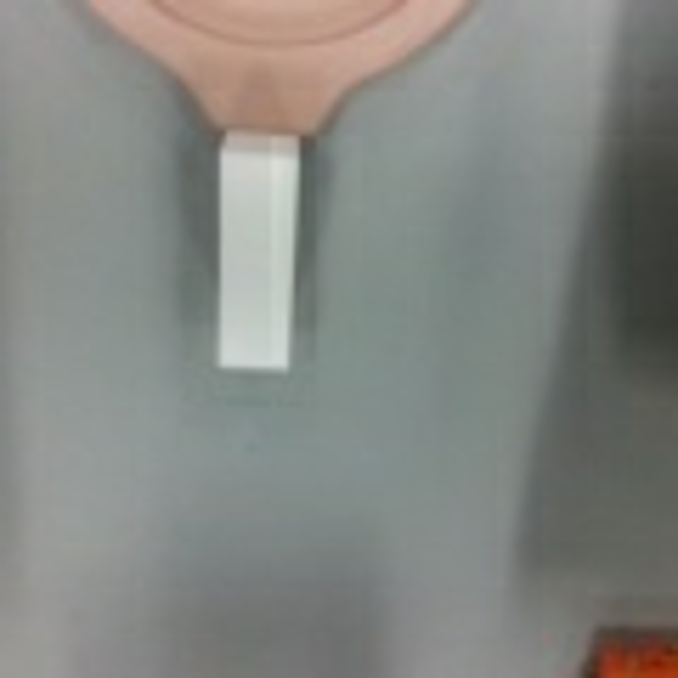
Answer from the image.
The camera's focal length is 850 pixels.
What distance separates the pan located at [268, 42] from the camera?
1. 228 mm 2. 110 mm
1
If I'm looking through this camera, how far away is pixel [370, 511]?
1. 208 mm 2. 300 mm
2
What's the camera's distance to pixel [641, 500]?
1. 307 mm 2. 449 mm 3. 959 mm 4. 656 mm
1
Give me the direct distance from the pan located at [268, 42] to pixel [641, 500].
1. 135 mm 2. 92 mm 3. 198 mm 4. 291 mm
3
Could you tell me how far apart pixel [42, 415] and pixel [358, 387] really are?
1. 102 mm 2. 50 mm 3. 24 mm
1
